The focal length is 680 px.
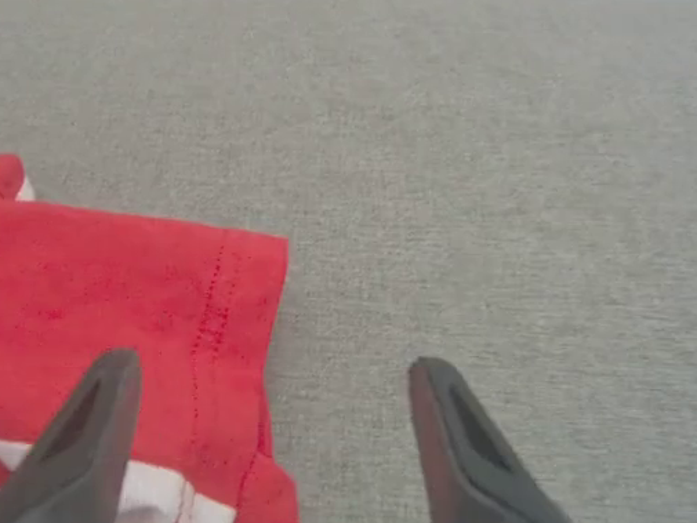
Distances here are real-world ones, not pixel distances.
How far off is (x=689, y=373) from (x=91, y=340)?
15.1cm

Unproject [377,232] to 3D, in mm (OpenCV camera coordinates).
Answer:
(8, -9, 217)

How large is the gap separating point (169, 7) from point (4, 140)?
0.423 feet

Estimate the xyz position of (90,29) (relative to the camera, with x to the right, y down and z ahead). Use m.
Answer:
(-0.124, -0.112, 0.320)

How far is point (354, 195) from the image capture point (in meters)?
0.230

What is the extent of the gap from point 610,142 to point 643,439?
0.123 m

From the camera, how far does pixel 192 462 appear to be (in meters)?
0.133

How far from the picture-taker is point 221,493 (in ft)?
0.437

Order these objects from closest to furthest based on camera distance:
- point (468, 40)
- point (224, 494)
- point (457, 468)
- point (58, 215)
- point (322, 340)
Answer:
point (457, 468) < point (224, 494) < point (58, 215) < point (322, 340) < point (468, 40)

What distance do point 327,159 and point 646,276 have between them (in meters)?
0.107

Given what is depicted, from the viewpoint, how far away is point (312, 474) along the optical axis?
15.8 cm

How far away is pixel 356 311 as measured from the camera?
193 mm

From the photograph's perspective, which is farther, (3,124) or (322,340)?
(3,124)

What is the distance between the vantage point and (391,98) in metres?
0.277

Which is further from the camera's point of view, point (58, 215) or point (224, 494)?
point (58, 215)

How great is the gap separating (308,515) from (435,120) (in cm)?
16.3

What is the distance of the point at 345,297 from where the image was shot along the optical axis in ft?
0.645

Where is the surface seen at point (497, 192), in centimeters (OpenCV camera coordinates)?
(4.8, -2.2, 23.4)

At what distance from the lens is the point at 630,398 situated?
0.180 meters

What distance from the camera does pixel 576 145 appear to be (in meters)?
0.257

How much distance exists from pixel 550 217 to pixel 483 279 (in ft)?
0.124

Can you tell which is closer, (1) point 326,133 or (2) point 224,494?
(2) point 224,494

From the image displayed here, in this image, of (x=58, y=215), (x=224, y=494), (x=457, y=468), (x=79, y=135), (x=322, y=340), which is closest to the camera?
(x=457, y=468)
